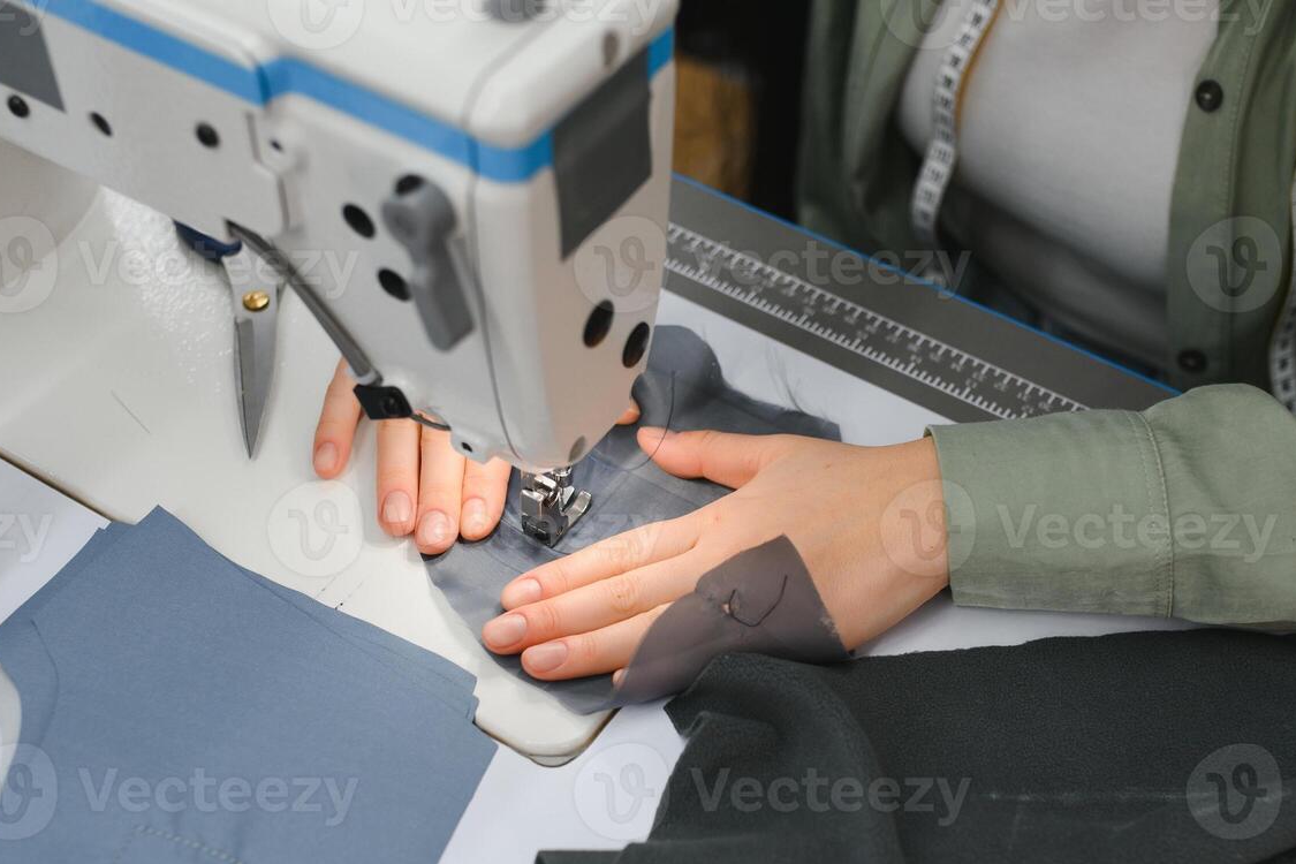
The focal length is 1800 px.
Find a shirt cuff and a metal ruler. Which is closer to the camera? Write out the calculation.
Shirt cuff: at (1059, 513), depth ≈ 69.8 cm
Metal ruler: at (858, 328), depth ≈ 80.1 cm
Depths: 69.8 < 80.1
Closer to the camera: shirt cuff
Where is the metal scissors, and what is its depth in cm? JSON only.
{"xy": [247, 325], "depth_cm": 73.1}
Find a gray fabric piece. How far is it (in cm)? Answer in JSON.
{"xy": [624, 502], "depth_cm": 72.0}
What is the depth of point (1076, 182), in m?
0.841
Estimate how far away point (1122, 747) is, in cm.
66.3
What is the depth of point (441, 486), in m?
0.705
